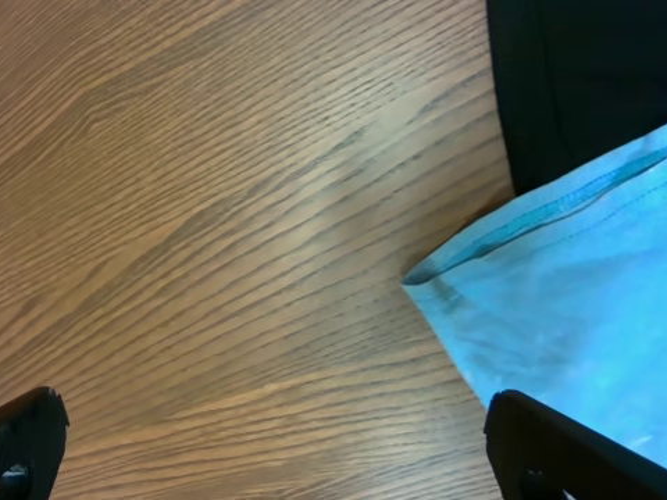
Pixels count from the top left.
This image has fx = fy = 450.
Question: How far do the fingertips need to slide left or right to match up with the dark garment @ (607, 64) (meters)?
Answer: right by 0.149 meters

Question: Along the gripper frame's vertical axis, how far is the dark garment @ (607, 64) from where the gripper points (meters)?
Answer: up by 0.063 meters

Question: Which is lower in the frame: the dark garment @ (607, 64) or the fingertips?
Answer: the fingertips

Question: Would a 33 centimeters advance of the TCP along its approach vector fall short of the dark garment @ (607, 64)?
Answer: no

